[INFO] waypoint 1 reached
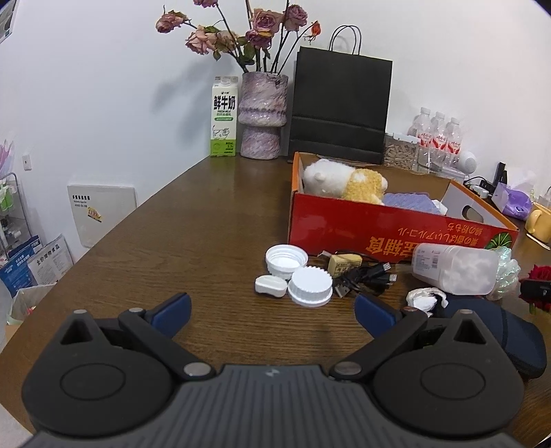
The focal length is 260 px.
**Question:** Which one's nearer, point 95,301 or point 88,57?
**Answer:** Point 95,301

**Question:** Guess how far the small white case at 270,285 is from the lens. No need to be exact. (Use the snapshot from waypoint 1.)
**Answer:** 8 in

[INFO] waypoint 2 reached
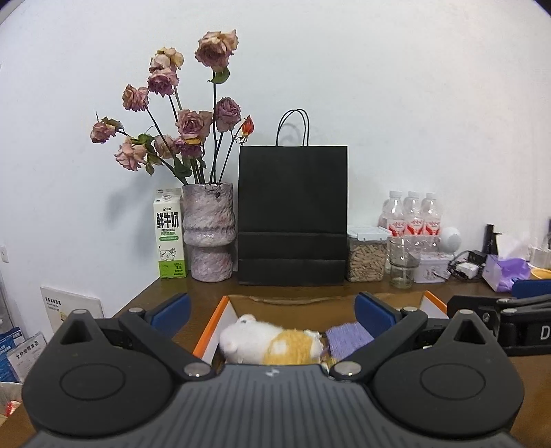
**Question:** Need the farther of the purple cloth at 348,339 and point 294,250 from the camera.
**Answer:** Point 294,250

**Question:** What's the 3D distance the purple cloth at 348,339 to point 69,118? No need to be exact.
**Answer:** 43 in

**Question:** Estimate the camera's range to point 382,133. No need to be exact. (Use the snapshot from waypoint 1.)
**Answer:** 24 in

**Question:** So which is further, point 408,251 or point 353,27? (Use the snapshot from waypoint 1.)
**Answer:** Point 353,27

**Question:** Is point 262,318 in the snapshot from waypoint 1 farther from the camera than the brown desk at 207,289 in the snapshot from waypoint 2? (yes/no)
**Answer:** No

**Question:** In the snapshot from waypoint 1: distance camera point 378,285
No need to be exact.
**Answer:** 9 in

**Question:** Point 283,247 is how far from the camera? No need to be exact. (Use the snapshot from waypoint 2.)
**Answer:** 23 in

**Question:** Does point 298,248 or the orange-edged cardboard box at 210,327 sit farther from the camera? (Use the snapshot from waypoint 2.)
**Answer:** Point 298,248

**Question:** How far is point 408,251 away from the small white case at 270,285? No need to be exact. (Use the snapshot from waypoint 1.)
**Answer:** 7 in

